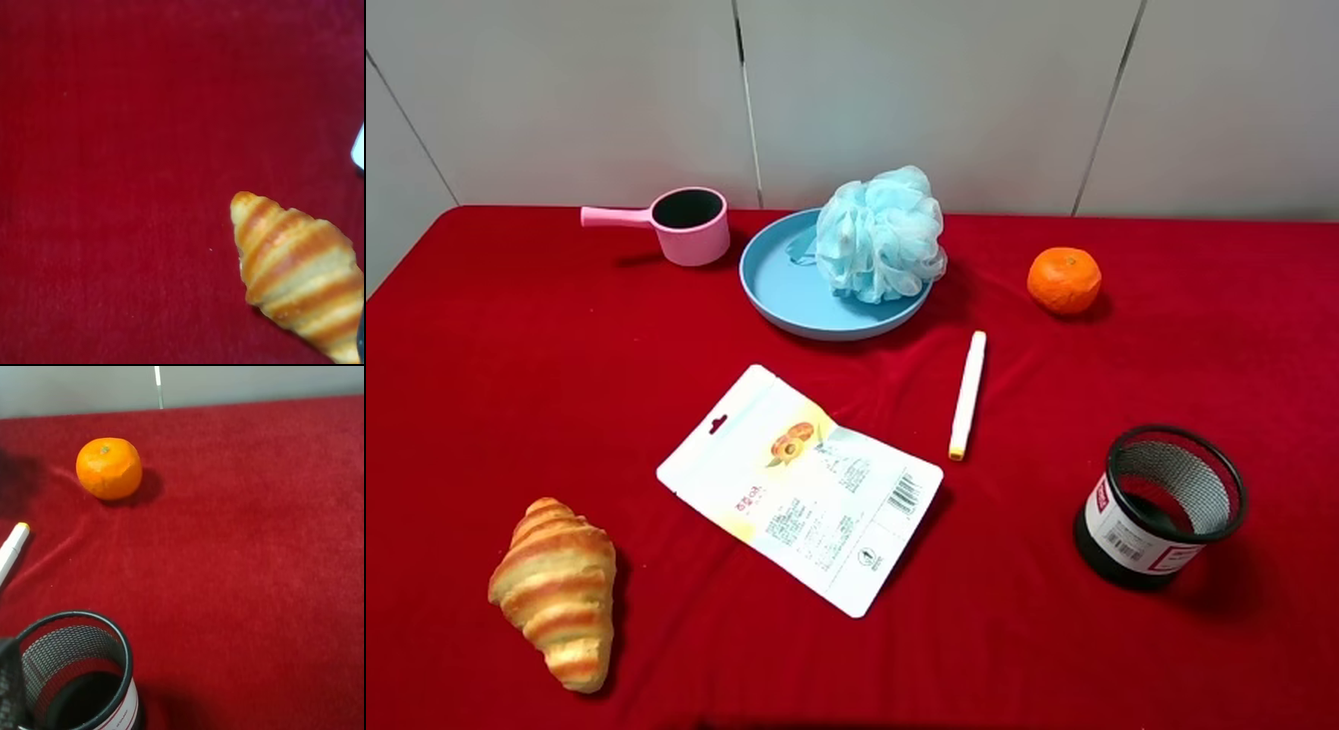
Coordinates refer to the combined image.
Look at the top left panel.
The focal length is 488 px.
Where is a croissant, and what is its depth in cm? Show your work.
Pixel: (299, 274)
Edges: (276, 323), (339, 230)
Size in the image = √((339 - 276)² + (323 - 230)²) = 112 px
Actual size ≈ 7.8 cm
Depth = focal length × actual size / size in the image = 488 × 7.8 / 112 = 34.0 cm
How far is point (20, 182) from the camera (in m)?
0.410
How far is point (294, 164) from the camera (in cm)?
40.7
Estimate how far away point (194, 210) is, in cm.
39.5
